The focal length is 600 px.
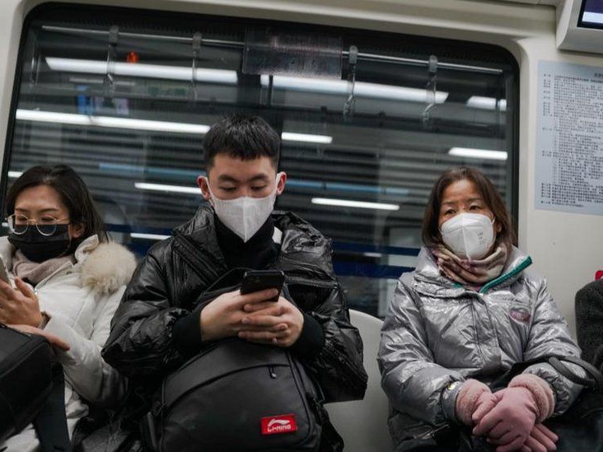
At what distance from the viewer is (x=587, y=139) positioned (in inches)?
126

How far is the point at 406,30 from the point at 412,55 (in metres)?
0.17

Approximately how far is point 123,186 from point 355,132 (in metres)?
1.30

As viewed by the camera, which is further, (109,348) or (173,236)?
(173,236)

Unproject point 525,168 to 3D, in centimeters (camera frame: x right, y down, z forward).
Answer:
(121, -31, 318)

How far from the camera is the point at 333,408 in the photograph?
256 centimetres

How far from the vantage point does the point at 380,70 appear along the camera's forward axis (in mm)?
3428

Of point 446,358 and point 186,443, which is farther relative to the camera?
point 446,358

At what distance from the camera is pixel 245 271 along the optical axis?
1875mm

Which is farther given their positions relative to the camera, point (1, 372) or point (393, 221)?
point (393, 221)

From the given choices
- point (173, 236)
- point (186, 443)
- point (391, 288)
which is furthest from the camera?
point (391, 288)

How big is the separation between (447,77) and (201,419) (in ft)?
8.44

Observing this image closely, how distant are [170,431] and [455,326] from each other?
1123 mm

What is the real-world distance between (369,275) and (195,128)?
49.3 inches

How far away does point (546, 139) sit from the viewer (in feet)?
10.5

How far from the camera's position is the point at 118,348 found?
5.92 ft

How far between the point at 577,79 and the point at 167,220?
2372 mm

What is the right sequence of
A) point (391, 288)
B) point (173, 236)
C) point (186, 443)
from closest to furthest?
point (186, 443) < point (173, 236) < point (391, 288)

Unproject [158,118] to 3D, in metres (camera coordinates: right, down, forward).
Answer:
(-0.79, -0.60, 3.32)

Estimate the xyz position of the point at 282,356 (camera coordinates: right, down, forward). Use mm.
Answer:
(-53, 377, 1729)

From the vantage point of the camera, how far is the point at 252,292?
1.74 meters

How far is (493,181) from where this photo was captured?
335 centimetres

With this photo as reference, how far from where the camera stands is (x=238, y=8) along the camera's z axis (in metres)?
3.22
